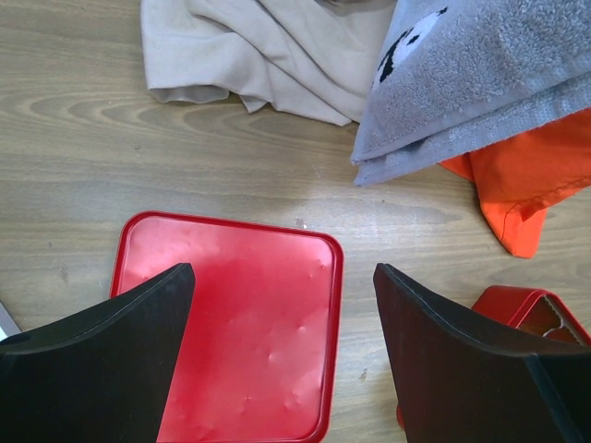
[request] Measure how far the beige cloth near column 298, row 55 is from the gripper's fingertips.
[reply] 239 mm
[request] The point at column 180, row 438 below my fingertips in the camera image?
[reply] Yes
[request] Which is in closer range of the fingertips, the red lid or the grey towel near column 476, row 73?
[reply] The grey towel
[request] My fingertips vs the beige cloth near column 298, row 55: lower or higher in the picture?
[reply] Lower
